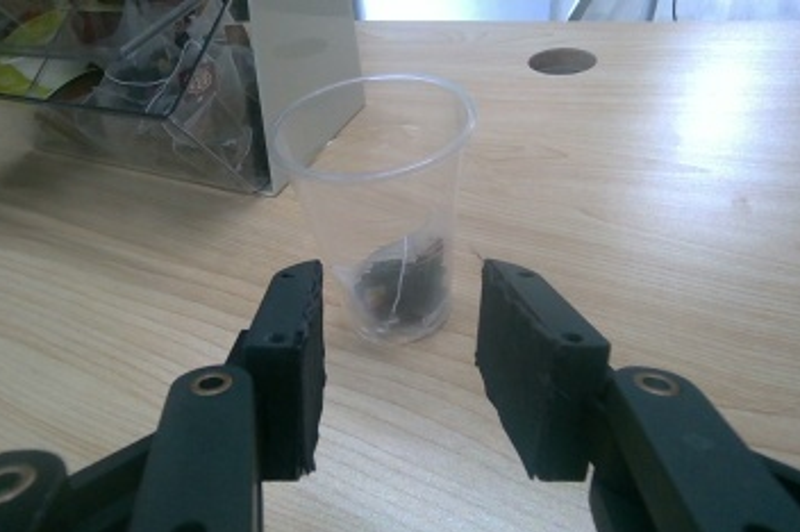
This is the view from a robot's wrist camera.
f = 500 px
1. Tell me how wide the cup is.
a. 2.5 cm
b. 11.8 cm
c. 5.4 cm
c. 5.4 cm
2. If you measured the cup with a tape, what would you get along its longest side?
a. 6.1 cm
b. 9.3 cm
b. 9.3 cm
